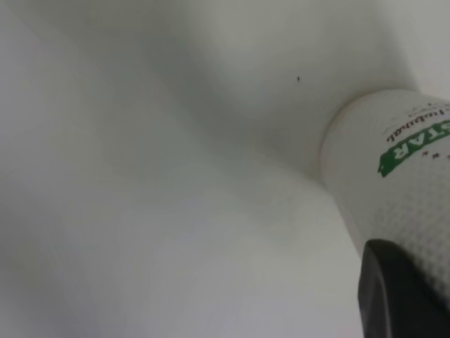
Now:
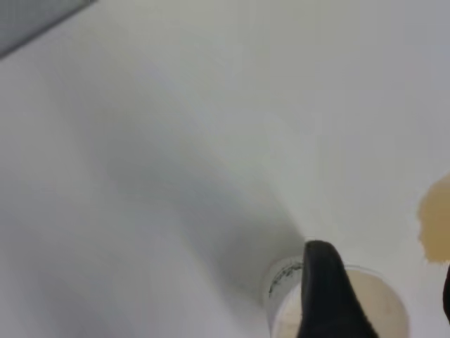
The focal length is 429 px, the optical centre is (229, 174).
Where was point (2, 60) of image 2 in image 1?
out of view
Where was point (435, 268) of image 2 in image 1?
out of view
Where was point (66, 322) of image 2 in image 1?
out of view
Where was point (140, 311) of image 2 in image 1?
[75, 167]
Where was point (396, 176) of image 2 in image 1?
out of view
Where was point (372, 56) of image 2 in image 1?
out of view
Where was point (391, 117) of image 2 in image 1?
out of view
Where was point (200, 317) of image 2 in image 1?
[183, 181]
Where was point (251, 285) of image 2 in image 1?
[276, 132]
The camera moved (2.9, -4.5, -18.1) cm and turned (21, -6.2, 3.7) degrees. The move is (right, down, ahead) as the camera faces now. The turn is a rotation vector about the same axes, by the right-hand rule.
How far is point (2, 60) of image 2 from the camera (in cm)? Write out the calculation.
Same point in image 1: out of view, so can't triangulate
Depth ≈ 35.9 cm
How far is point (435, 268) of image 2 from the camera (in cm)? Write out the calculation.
Same point in image 1: out of view, so can't triangulate
Depth ≈ 40.0 cm
